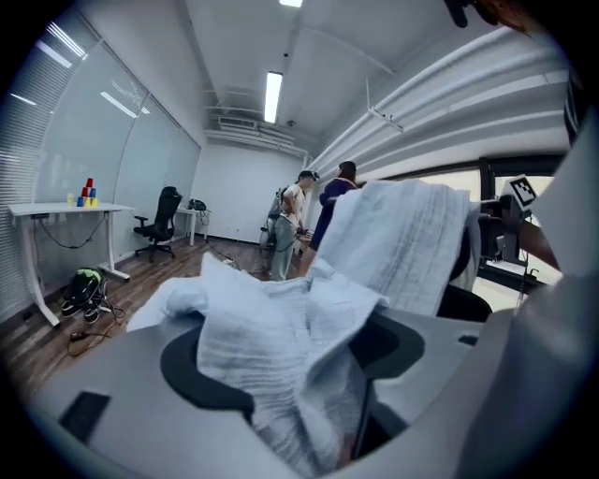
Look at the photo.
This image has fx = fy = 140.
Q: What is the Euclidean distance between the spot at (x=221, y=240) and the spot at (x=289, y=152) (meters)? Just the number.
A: 3.024
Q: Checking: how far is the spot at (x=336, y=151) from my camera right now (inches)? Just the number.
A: 79.1
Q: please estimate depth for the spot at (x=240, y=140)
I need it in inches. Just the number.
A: 120.3
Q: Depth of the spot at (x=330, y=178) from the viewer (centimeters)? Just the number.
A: 296.8
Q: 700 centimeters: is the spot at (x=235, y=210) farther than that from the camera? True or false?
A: false
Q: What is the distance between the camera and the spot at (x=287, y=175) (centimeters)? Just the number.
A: 379.5
